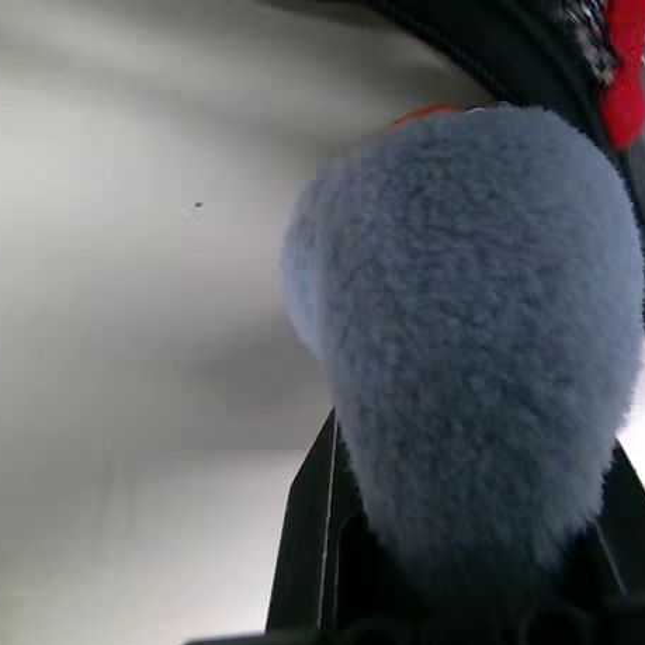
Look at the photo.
The grey fuzzy cover located at x=474, y=323 is roughly 1.4 in across.
Looking through the camera, the grey fuzzy cover located at x=474, y=323 is about 2.1 in away.
